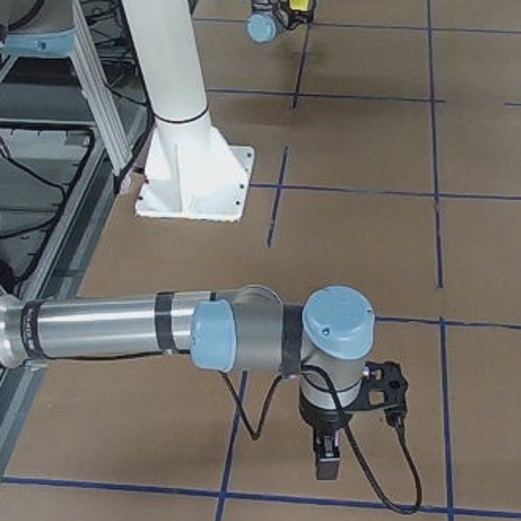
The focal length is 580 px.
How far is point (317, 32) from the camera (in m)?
1.924
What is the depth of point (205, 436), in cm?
108.8
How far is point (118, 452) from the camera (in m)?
1.070
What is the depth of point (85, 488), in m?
1.032
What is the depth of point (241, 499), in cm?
102.1
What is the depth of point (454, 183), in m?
1.500
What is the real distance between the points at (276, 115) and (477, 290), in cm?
80.2
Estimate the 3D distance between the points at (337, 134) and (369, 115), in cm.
12.2
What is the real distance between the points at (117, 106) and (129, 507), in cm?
89.4
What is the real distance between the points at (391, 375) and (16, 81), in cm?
347.7
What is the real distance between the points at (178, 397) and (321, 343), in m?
0.623
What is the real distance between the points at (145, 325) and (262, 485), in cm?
43.3
